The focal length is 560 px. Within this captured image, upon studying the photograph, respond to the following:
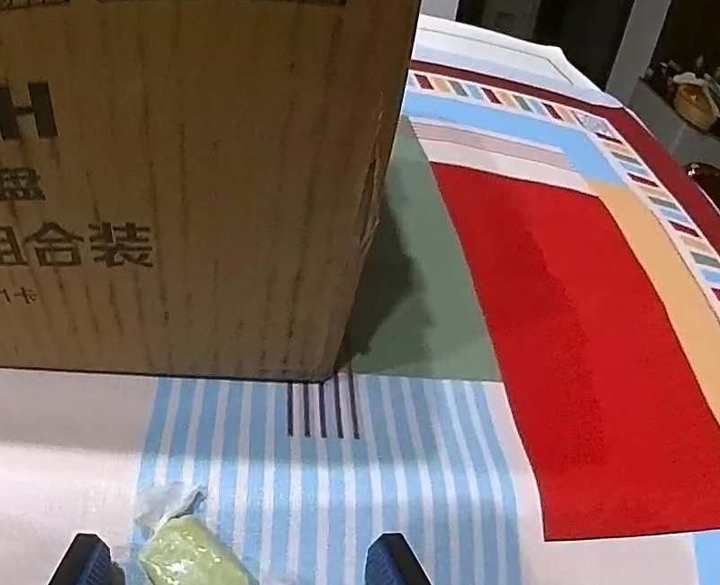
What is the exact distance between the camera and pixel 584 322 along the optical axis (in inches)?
8.05

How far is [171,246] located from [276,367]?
0.165 feet

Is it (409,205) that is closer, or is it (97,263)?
(97,263)

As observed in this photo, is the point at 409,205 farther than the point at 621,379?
Yes

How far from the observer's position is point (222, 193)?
0.341 ft

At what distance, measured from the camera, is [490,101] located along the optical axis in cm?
35.5

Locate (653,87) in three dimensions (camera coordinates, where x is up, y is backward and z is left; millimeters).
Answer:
(856, -1916, -1211)

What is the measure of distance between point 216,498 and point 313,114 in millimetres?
91

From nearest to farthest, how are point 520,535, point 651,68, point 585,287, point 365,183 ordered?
1. point 365,183
2. point 520,535
3. point 585,287
4. point 651,68

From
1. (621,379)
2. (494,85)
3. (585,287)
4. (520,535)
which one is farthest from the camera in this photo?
(494,85)

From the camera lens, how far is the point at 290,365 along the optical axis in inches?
5.83

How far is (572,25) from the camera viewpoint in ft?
8.64

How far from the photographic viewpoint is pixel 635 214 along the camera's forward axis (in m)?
0.28

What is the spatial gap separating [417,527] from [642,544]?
0.07 meters

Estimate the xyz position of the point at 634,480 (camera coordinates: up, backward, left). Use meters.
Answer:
(-0.054, -0.156, -0.091)

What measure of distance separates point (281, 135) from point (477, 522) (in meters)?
0.10

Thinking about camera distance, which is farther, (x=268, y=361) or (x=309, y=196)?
(x=268, y=361)

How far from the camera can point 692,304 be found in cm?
23.6

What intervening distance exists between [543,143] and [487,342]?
0.19 m

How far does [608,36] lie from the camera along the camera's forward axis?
2289 mm

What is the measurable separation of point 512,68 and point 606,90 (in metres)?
2.33

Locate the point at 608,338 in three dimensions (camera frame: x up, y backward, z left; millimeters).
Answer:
(-14, -202, -98)

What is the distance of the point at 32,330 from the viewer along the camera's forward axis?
0.13 m
